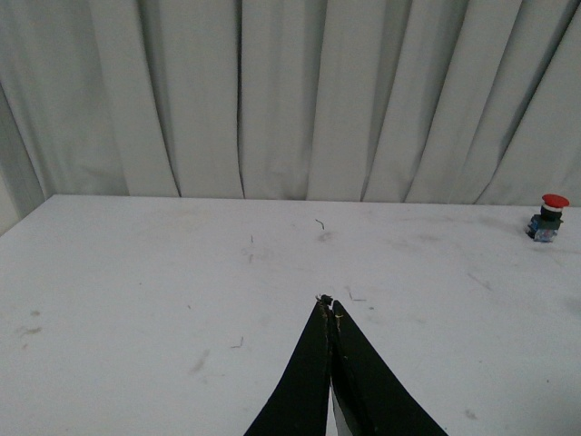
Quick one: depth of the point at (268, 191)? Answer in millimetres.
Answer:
690 millimetres
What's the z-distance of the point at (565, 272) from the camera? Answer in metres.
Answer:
0.540 metres
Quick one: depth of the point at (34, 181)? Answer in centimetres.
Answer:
64.9 centimetres
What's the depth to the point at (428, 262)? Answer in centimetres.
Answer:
55.0 centimetres
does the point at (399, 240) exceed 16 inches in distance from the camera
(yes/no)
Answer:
yes
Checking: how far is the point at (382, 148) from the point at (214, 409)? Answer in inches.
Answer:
18.8 inches
